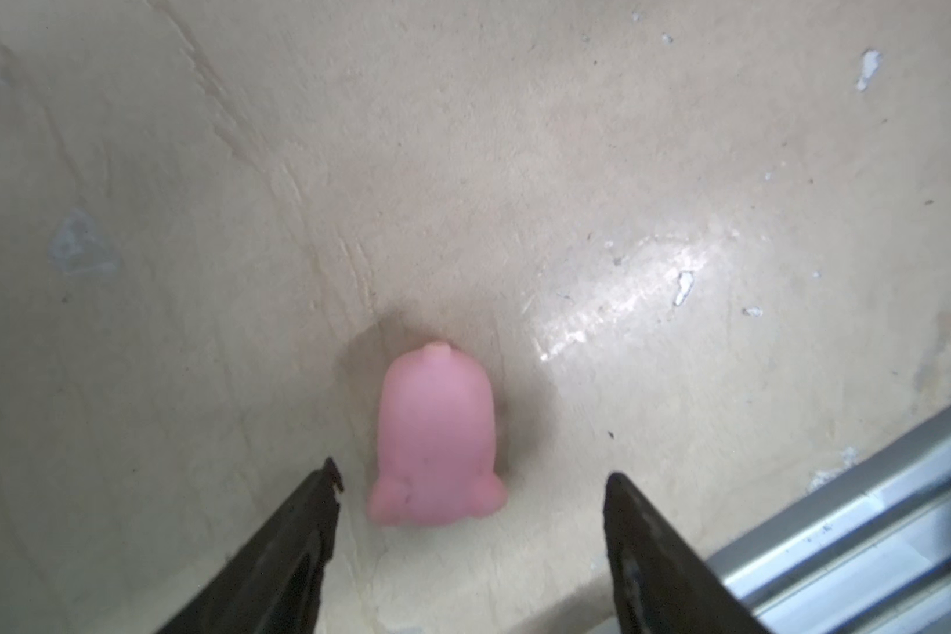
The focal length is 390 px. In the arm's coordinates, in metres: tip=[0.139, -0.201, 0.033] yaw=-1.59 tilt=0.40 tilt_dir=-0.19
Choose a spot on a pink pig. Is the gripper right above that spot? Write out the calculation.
Pink pig: at (436, 485)
Spot straight below the gripper: (466, 497)
Offset right in the image ≈ -0.008 m
Offset up in the image ≈ 0.003 m
Image right, in the arm's axes = (cos(yaw), sin(yaw)) = (cos(-1.59), sin(-1.59)) = (-0.019, -1.000)
Image up, in the arm's axes = (-sin(yaw), cos(yaw)) = (1.000, -0.019)
Move = offset right * image right + offset up * image up = -0.008 * (-0.019, -1.000) + 0.003 * (1.000, -0.019) = (0.003, 0.008) m
New position = tip + move = (0.139, -0.201) + (0.003, 0.008) = (0.142, -0.193) m
Distance to move = sqrt(0.003^2 + 0.008^2) = 0.009 m
Lined up (within 0.02 m)? 0.009 < 0.02, so yes
